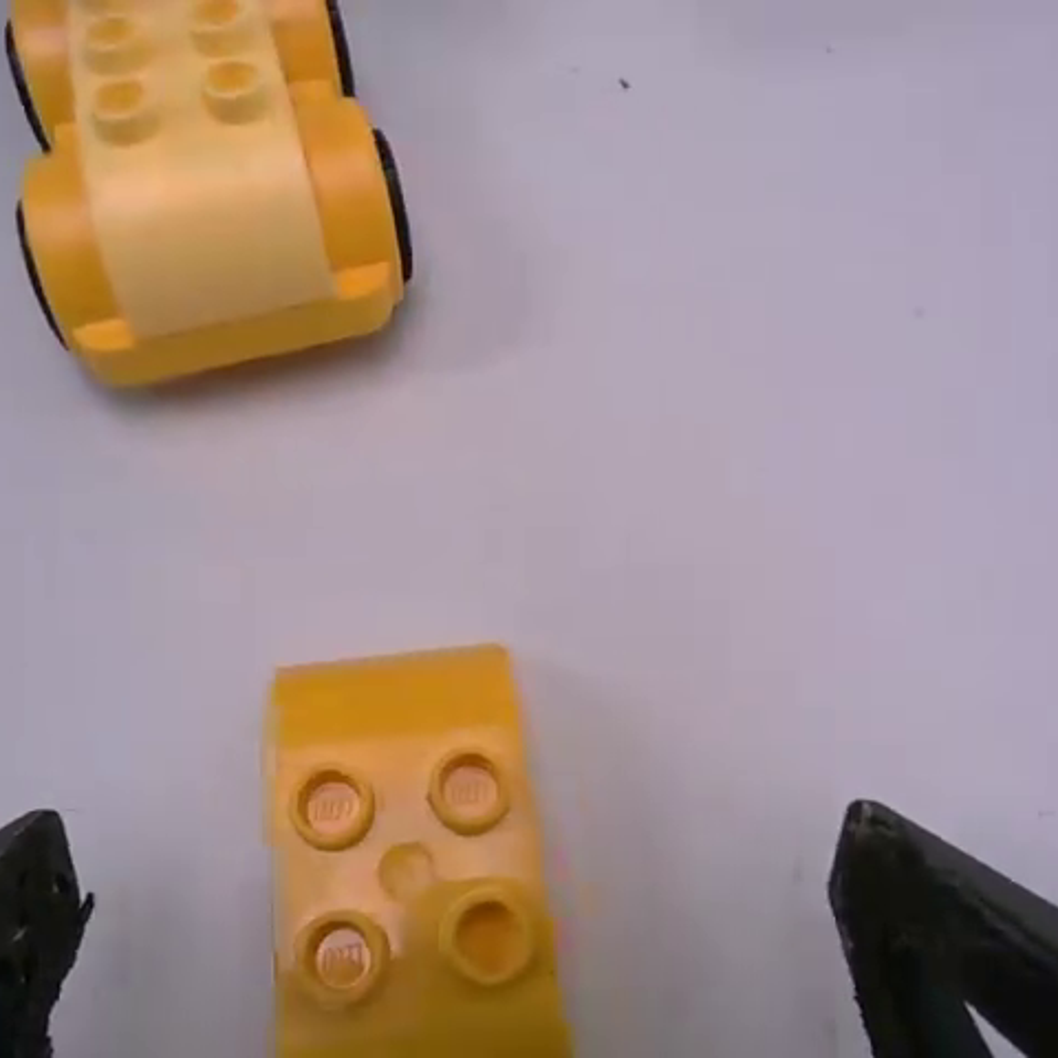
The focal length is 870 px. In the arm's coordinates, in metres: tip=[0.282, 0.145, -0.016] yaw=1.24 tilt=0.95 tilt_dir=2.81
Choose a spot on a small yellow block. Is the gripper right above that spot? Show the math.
Small yellow block: pixel (411, 851)
Where the gripper would land: (456, 856)
Error right in the picture ≈ -0.005 m
Error up in the picture ≈ 0.000 m
Picture right, in the arm's axes = (cos(yaw), sin(yaw)) = (cos(1.24), sin(1.24)) = (0.325, 0.946)
Picture up, in the arm's axes = (-sin(yaw), cos(yaw)) = (-0.946, 0.325)
Move = error right · picture right + error up · picture up = -0.005 · (0.325, 0.946) + 0.000 · (-0.946, 0.325) = (-0.002, -0.005) m
Goal = tip + move = (0.282, 0.145) + (-0.002, -0.005) = (0.280, 0.140) m
Length of the move = √((-0.002)² + (-0.005)²) = 0.005 m
Lined up (within 0.02 m)? 0.005 < 0.02, so yes
